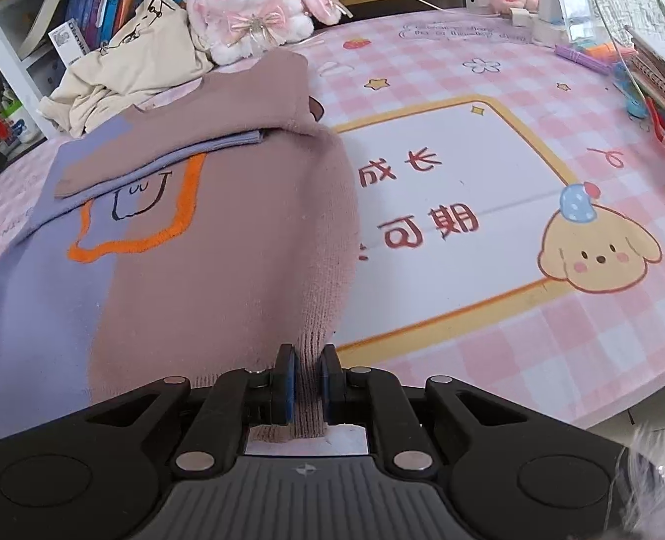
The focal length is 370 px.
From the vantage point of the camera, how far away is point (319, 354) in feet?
0.45

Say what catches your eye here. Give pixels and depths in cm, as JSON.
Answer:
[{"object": "mat", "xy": [489, 212], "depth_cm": 22.6}, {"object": "white plush rabbit", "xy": [251, 9], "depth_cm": 41.5}]

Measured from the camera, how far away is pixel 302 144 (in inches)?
9.77

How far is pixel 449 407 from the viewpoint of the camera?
0.07m

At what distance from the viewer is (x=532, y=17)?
36.7 centimetres

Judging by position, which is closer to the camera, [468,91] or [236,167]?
[236,167]

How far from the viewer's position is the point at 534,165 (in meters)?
0.24

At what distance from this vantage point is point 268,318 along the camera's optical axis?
0.18 metres

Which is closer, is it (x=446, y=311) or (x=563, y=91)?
(x=446, y=311)

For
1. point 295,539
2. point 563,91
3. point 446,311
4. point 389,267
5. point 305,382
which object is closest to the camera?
point 295,539

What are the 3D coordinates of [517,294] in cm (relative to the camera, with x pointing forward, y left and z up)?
(18.9, -10.4, -1.4)

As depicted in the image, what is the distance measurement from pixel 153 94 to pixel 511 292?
21.65 inches

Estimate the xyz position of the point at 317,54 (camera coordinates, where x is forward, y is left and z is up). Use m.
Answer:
(0.430, 0.014, 0.283)

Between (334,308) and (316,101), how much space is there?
0.27 meters

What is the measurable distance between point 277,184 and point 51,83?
69.8cm

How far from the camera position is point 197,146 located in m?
0.31

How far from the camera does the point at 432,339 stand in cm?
18.5

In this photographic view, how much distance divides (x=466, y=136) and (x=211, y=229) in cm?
21.1
